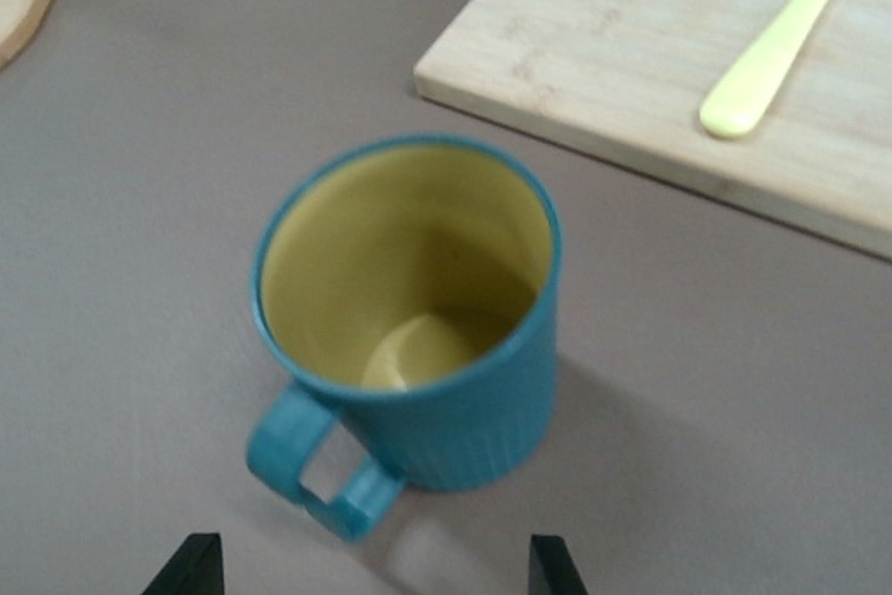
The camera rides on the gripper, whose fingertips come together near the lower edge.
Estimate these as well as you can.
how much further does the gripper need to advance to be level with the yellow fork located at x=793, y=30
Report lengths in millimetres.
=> 136 mm
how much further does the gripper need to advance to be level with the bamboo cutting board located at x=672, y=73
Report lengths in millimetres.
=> 143 mm
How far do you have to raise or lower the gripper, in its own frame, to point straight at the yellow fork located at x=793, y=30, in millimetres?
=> Up: 180 mm
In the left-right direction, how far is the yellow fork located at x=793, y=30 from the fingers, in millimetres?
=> Right: 171 mm
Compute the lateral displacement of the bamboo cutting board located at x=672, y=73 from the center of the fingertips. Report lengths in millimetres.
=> Right: 122 mm
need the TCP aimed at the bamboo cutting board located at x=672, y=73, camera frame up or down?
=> Up
